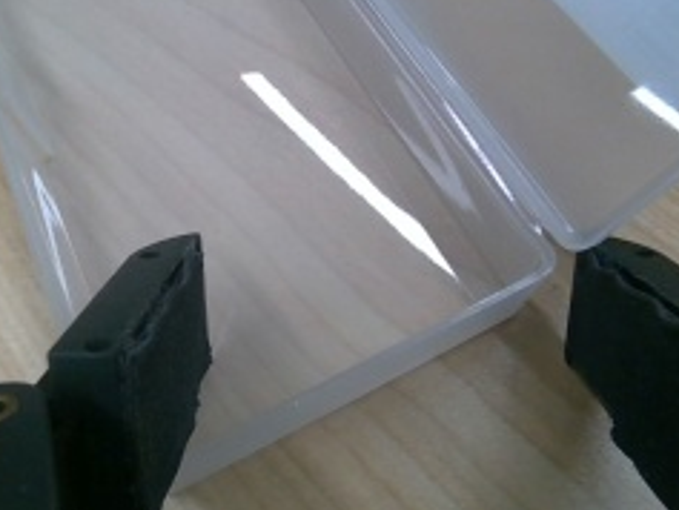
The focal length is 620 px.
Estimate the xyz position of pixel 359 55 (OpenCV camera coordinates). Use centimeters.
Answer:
(0.4, -4.4, 13.7)

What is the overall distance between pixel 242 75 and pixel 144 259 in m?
0.065

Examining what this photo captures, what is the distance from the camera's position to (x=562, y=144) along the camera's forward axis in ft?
0.380

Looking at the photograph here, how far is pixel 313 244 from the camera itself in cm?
11.7

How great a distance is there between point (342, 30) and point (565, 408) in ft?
0.304

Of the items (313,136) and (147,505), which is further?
(313,136)

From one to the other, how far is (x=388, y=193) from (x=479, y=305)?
28 millimetres

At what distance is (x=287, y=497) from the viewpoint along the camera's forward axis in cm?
9.9

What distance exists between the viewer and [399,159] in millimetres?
125

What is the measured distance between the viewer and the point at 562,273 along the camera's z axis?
11.5 centimetres

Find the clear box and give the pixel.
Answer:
(302, 147)

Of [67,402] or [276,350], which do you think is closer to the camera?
[67,402]

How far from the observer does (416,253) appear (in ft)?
0.382

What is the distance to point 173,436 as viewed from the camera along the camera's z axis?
0.076 meters

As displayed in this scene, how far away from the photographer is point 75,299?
0.113 metres

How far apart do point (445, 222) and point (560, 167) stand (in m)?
0.023

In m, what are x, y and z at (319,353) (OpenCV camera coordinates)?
(-0.004, 0.017, 0.108)
